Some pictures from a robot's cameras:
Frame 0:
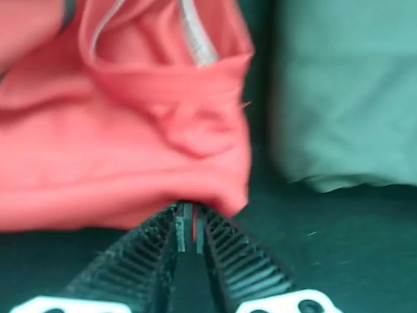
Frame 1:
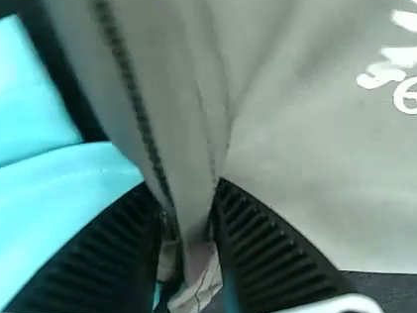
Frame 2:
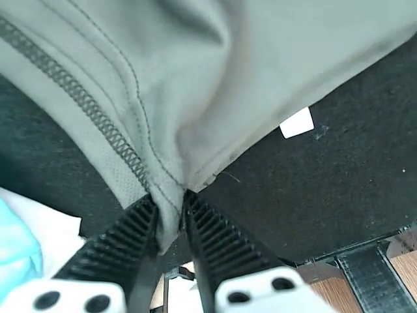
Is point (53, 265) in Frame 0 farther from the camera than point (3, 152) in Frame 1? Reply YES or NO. YES.
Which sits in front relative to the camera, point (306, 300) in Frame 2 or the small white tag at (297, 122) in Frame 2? Point (306, 300) in Frame 2.
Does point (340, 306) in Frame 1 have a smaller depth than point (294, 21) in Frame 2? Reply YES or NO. YES.
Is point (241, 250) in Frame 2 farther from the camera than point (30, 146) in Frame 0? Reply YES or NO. NO.
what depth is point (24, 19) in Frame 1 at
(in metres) 0.114 m.
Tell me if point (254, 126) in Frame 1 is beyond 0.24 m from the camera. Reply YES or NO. NO.
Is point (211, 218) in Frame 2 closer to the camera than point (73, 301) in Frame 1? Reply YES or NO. NO.
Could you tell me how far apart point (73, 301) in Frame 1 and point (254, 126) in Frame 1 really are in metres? 0.072 m.
